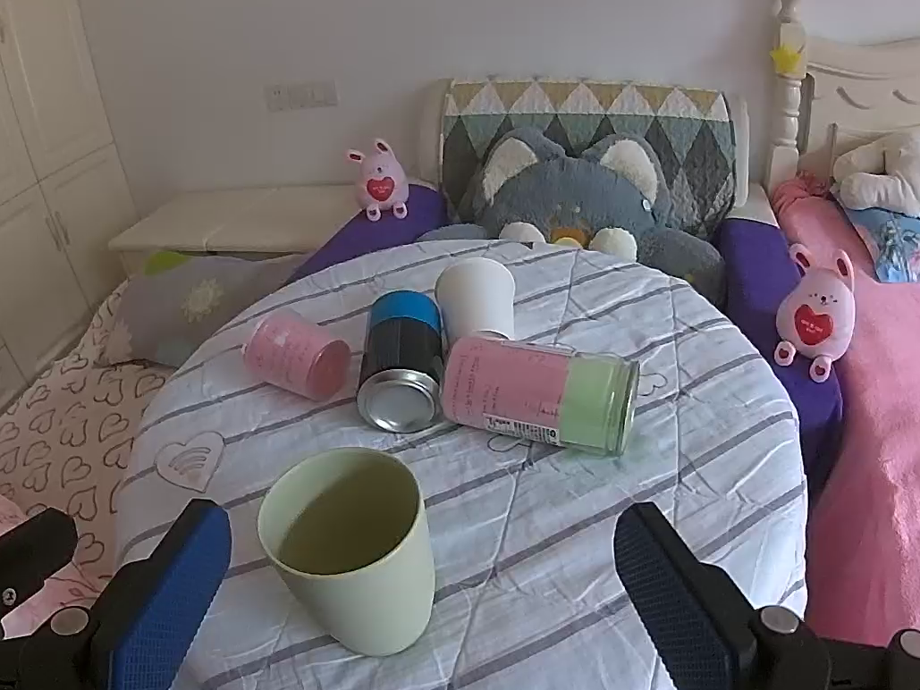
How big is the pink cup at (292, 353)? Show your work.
Actual size ≈ 8.8 cm
Edge pixels: (251, 333), (344, 380)
Apparent size = √((344 - 251)² + (380 - 333)²) = 104 px
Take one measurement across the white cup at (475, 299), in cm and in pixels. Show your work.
Actual size ≈ 6.6 cm
Edge pixels: (438, 305), (514, 293)
Apparent size = √((514 - 438)² + (305 - 293)²) = 77 px
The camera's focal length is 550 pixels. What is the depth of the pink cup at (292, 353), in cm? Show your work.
Distance from the camera = focal length · actual size / apparent size = 550 · 8.8 / 104 = 46.5 cm
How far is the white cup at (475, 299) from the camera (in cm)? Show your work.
Distance from the camera = focal length · actual size / apparent size = 550 · 6.6 / 77 = 47.1 cm
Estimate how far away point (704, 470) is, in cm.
34.0
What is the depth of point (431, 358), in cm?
40.7
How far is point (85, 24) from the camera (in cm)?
153.7
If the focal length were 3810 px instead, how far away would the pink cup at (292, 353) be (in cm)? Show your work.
Distance from the camera = focal length · actual size / apparent size = 3810 · 8.8 / 104 = 322.4 cm
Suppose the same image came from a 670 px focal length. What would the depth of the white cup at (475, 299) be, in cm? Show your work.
Distance from the camera = focal length · actual size / apparent size = 670 · 6.6 / 77 = 57.4 cm
